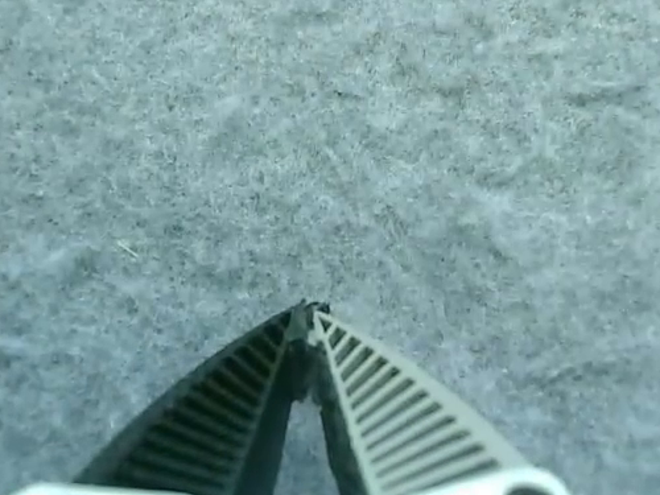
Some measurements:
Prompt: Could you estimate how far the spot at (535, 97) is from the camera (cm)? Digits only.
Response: 16.2

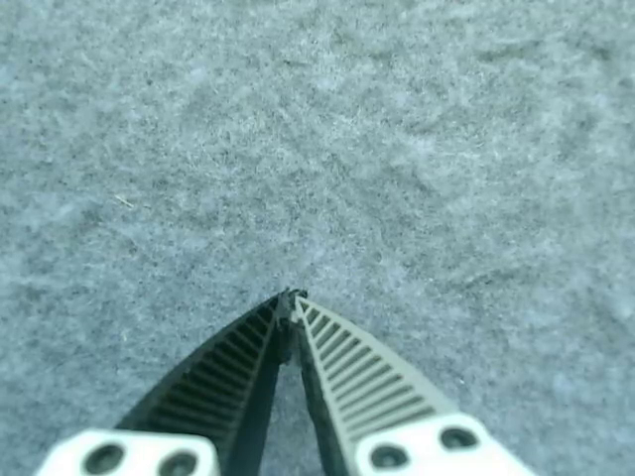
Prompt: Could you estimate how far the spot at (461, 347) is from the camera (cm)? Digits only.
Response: 13.9

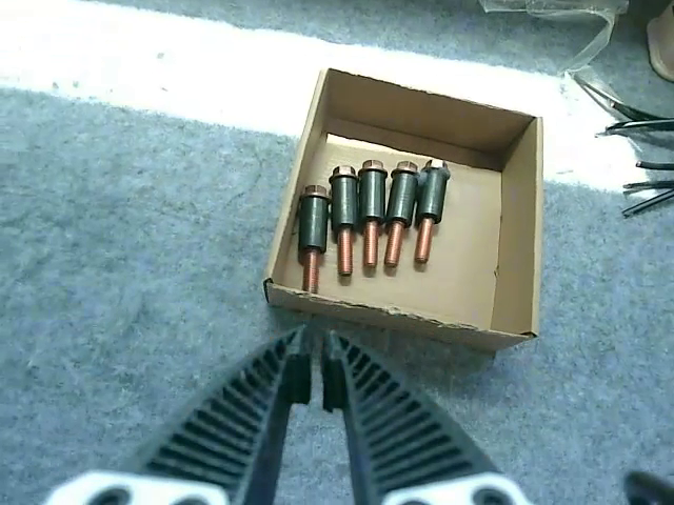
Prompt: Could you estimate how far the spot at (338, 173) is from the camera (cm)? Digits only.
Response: 31.3

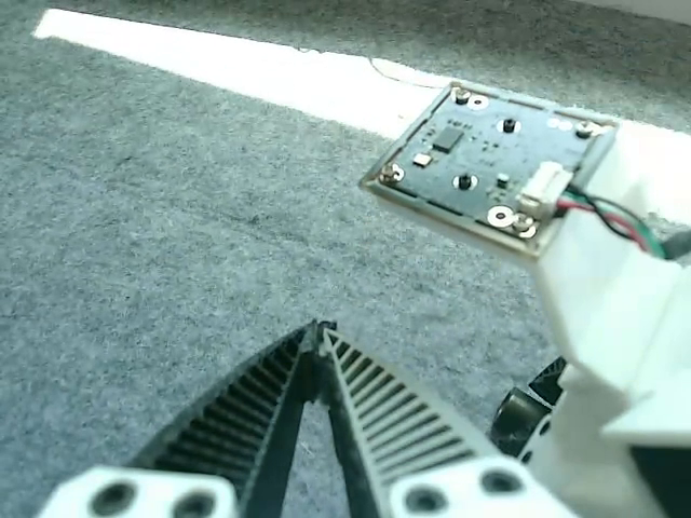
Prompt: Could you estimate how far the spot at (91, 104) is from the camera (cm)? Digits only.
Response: 30.6

